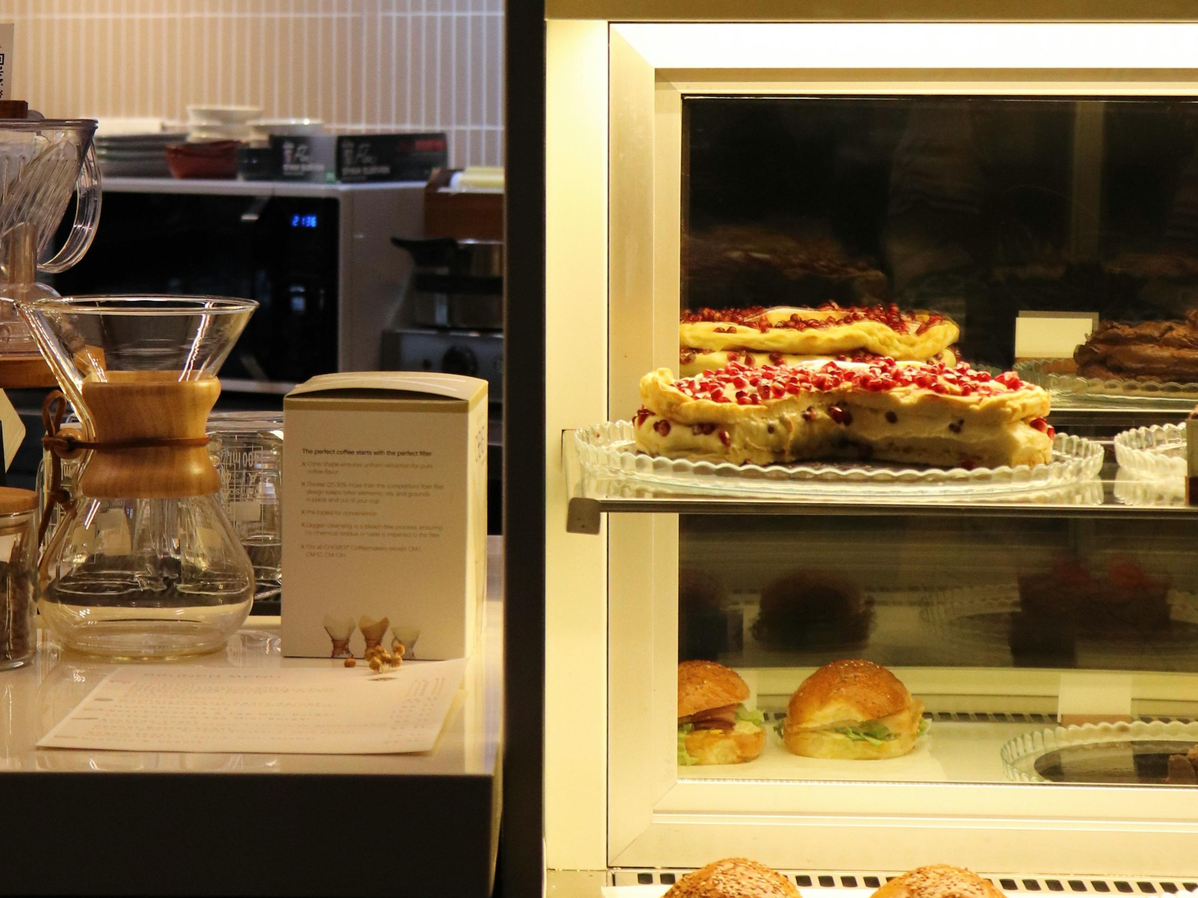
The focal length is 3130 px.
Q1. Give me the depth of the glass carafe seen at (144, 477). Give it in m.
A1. ~2.00 m

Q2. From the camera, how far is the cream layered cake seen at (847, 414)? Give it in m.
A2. ~1.86 m

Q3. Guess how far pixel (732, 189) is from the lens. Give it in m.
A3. ~1.95 m

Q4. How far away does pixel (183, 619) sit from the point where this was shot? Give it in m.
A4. ~2.01 m

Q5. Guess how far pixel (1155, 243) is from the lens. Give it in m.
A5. ~1.93 m

